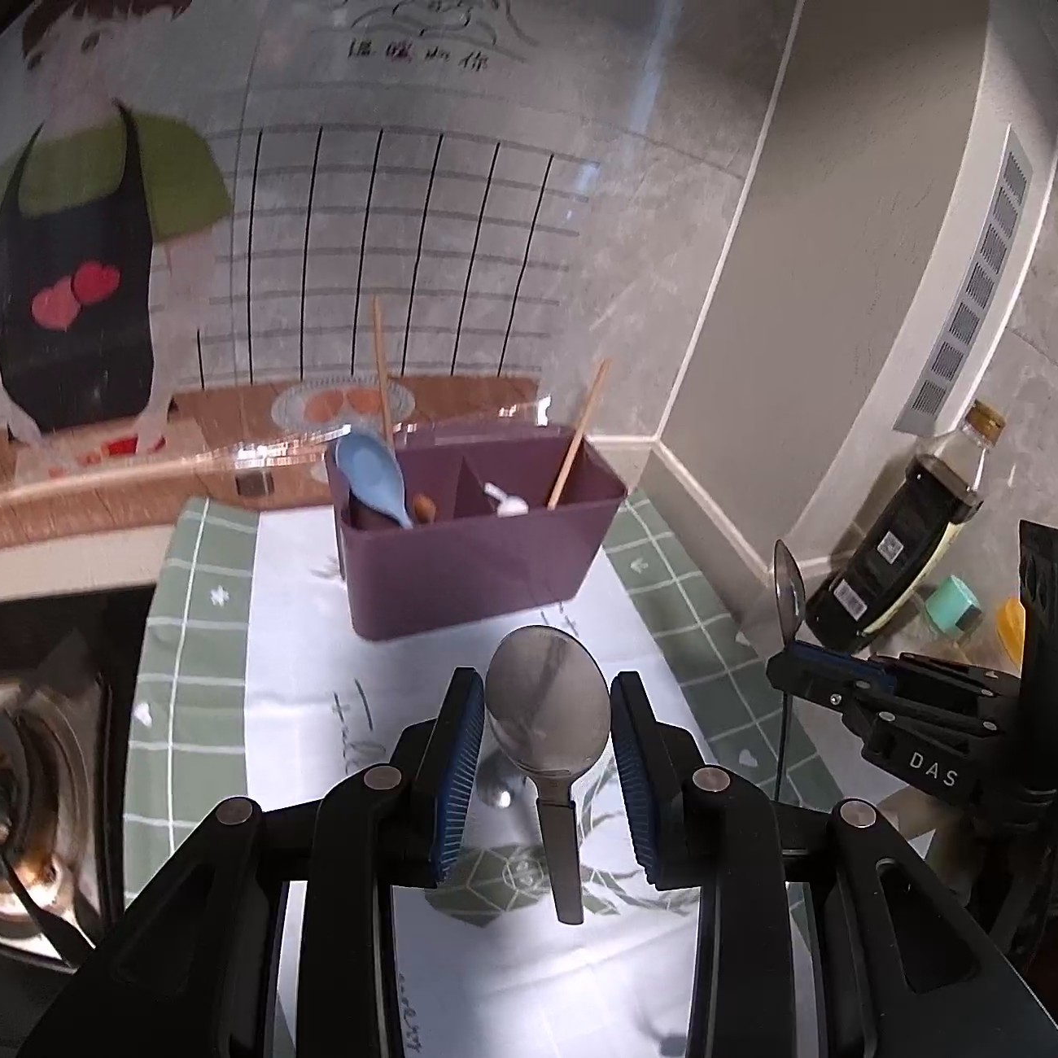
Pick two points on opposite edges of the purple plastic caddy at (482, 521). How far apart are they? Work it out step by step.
Real span ≈ 12.4 cm
Endpoints: (471, 441), (495, 614)
Span in the image = √((495 - 471)² + (614 - 441)²) = 175 px
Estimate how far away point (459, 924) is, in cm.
20.7
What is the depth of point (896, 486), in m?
0.384
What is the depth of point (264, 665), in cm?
28.7
